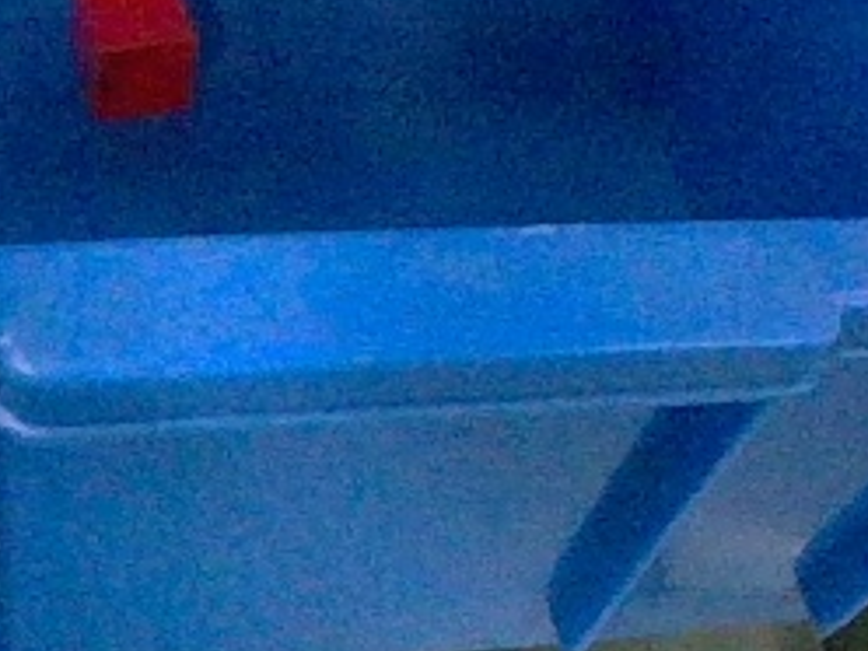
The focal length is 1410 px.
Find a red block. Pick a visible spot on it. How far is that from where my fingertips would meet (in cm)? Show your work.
Where the fingertips would meet: pixel (363, 541), depth ≈ 10.1 cm
Red block: pixel (134, 22), depth ≈ 42.9 cm
Ahead = object depth - fingertip depth = 42.9 - 10.1 = 32.8 cm
Right of the fingertips ≈ -4.1 cm
Down from the fingertips ≈ -8.5 cm
Straight-line distance = √(ahead² + right² + down²) = √(32.8² + (-4.1)² + (-8.5)²) = 34.1 cm
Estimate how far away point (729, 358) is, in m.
0.199
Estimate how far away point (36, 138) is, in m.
0.444
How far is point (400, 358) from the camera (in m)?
0.190
